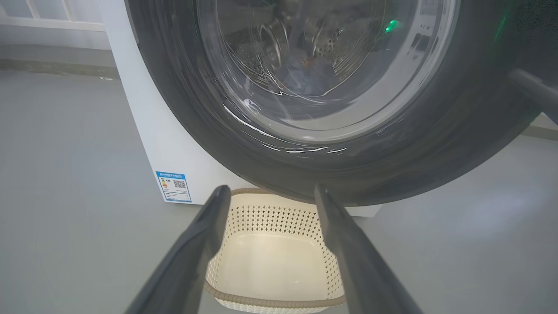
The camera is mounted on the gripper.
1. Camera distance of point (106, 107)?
~80.1 centimetres.
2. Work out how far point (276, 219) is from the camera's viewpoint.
~50.9 centimetres.
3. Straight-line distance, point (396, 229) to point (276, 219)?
~34.6 centimetres.
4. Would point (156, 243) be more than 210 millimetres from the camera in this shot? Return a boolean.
True
